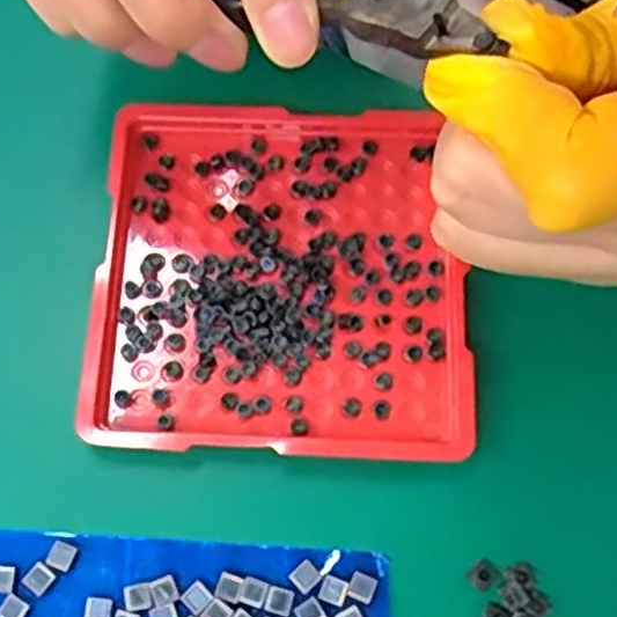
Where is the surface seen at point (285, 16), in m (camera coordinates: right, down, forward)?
(-0.005, -0.060, 0.177)

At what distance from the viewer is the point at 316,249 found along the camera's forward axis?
0.767 ft

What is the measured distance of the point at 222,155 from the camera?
0.244 meters

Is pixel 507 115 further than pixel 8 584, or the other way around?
pixel 8 584

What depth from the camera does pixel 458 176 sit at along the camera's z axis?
164 mm

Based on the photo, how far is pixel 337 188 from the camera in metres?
0.242

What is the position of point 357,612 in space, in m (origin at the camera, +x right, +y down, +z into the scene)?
(0.012, 0.073, 0.197)

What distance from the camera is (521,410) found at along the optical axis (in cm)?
22.9

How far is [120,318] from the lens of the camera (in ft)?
0.736

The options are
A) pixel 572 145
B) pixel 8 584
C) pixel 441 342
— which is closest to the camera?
pixel 572 145

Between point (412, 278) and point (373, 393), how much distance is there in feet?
0.114

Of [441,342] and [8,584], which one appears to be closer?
[8,584]

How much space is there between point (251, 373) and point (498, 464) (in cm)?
6.9

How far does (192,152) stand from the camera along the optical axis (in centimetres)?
24.5

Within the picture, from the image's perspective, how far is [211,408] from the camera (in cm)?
21.8

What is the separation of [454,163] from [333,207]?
7.8 cm

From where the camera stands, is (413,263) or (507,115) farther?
(413,263)

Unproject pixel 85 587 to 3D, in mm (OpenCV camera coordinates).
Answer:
(-55, 68, 200)

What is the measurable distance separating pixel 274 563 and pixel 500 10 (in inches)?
5.26

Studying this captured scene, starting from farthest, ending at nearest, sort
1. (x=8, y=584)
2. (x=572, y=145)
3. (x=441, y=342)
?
1. (x=441, y=342)
2. (x=8, y=584)
3. (x=572, y=145)

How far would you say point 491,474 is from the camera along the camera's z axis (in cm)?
21.8

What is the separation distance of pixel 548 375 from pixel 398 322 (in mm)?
46
